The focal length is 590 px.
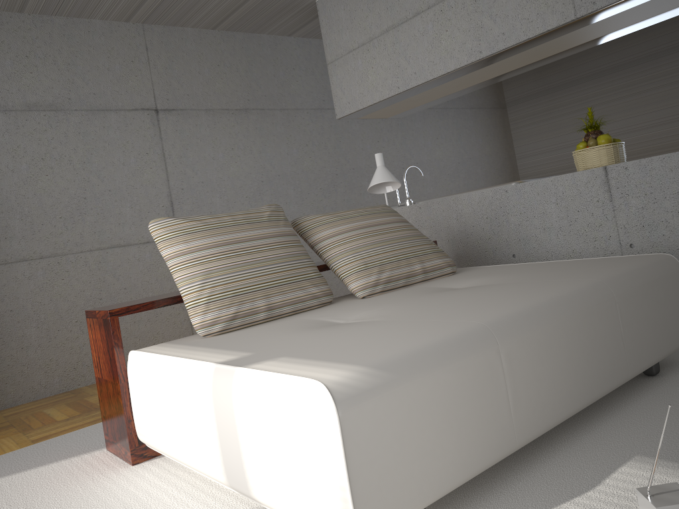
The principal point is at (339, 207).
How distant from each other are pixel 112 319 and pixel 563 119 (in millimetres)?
7143

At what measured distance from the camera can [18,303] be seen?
4588 millimetres

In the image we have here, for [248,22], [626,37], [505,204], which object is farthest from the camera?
[626,37]

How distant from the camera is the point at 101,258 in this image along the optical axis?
5014 mm

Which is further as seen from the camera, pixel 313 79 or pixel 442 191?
pixel 442 191

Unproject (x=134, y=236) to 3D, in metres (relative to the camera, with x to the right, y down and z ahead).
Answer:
(-1.82, 0.25, 5.21)

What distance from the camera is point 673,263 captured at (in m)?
2.76

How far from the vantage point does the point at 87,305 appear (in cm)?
489

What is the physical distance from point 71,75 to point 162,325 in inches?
91.8

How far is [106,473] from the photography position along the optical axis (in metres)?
2.63

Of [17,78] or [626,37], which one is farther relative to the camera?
[626,37]

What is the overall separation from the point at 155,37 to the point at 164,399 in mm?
4176

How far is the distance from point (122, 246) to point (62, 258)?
0.49 metres

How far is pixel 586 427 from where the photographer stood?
2.22 metres

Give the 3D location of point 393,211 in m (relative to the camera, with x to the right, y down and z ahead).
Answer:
(0.35, 0.03, 3.77)

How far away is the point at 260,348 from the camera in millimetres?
2154

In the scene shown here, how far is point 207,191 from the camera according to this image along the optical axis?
5702mm

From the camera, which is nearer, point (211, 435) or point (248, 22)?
point (211, 435)

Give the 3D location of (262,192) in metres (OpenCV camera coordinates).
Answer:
(-0.80, -0.16, 6.08)

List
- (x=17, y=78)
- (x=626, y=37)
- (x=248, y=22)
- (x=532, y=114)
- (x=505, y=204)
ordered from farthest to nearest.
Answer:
1. (x=532, y=114)
2. (x=626, y=37)
3. (x=248, y=22)
4. (x=17, y=78)
5. (x=505, y=204)

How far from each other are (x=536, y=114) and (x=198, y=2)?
17.4 feet

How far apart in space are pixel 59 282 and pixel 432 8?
372 centimetres

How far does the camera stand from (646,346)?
97.2 inches
